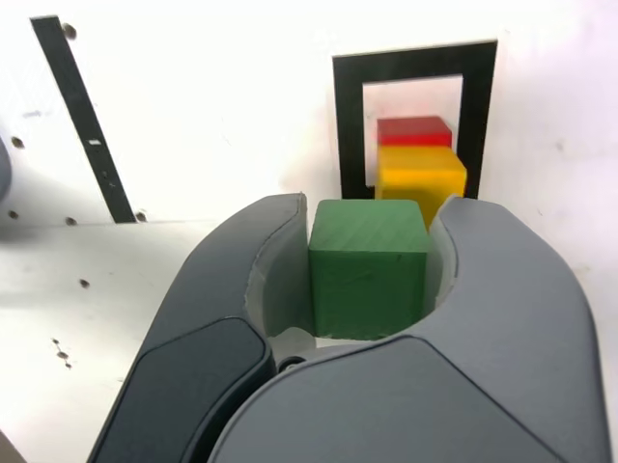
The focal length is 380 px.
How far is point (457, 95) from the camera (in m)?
0.24
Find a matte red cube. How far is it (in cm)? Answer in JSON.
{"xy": [428, 130], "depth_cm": 21.7}
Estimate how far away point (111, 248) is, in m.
0.33
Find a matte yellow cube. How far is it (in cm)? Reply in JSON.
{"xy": [423, 174], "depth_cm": 17.9}
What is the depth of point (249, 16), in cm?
22.6
